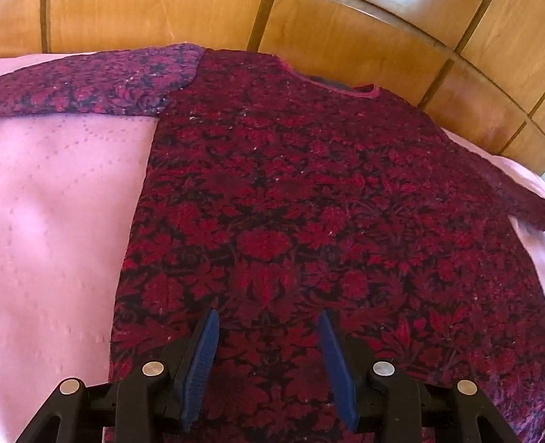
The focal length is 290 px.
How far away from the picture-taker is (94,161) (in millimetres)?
182

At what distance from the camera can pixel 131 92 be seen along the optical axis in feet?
0.699

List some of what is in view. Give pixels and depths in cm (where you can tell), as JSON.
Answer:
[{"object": "crimson floral garment", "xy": [307, 221], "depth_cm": 17.3}, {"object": "wooden headboard", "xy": [157, 11], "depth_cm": 37.1}, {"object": "pink bedsheet", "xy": [12, 236]}]

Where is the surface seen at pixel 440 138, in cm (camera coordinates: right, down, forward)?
(22.9, -11.9, 33.8)

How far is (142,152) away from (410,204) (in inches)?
8.45

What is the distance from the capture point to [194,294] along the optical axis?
0.126 meters

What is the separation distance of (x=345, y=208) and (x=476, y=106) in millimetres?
673

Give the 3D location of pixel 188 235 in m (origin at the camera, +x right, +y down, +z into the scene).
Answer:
(-0.043, 0.007, 0.145)

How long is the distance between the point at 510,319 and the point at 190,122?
12.33 inches

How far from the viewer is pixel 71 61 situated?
0.229m

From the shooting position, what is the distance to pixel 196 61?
0.280 metres

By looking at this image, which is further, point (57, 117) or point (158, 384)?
point (57, 117)

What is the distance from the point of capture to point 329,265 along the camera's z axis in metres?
0.157

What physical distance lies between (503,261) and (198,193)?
28.3cm

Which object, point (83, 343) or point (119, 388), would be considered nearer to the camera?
point (119, 388)

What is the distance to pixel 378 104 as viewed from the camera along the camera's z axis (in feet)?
1.084

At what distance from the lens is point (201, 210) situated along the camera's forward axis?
15.7 centimetres
